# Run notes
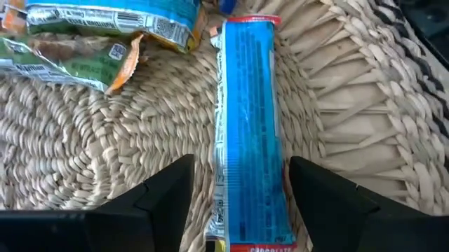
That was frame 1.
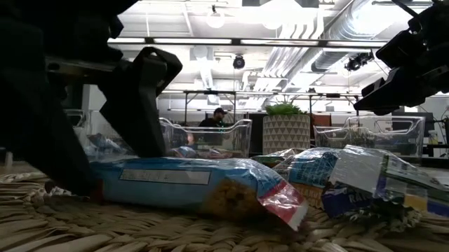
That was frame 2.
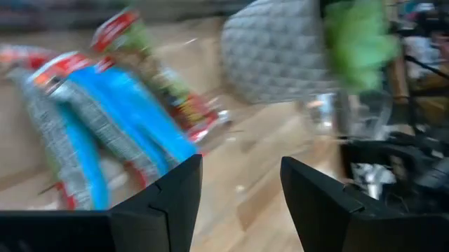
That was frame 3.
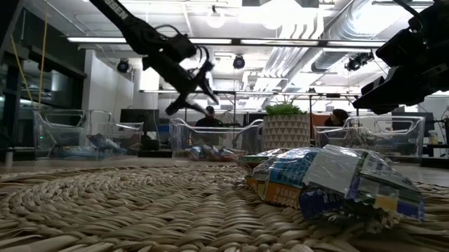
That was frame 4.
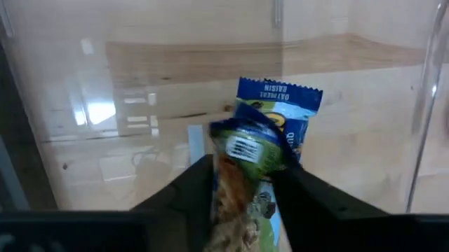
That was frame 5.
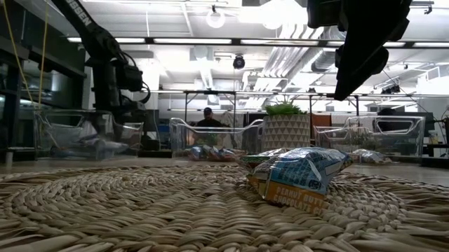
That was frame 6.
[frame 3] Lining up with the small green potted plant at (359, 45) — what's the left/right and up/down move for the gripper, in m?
right by 0.106, then up by 0.056
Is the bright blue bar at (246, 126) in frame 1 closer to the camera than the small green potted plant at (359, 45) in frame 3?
yep
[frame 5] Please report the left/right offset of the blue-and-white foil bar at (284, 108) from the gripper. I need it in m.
right by 0.012
